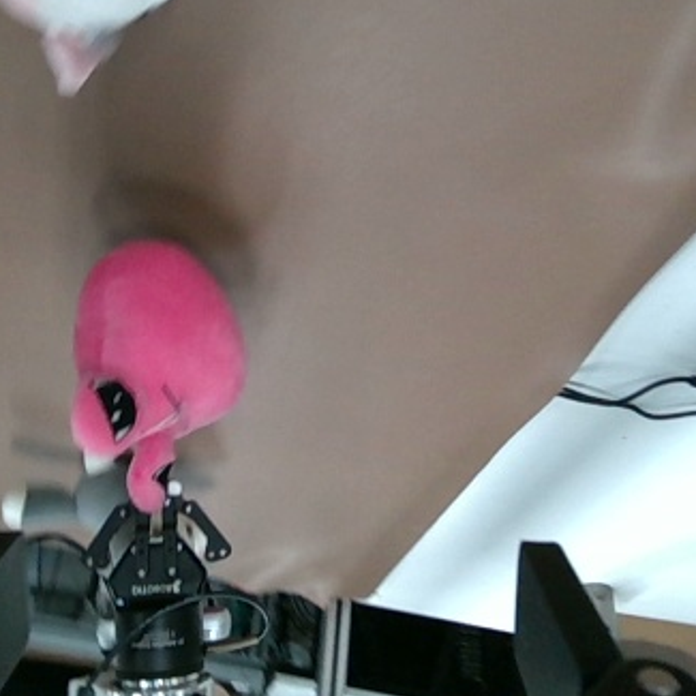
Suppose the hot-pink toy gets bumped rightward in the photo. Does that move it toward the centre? Yes
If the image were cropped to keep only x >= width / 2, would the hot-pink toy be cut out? Yes
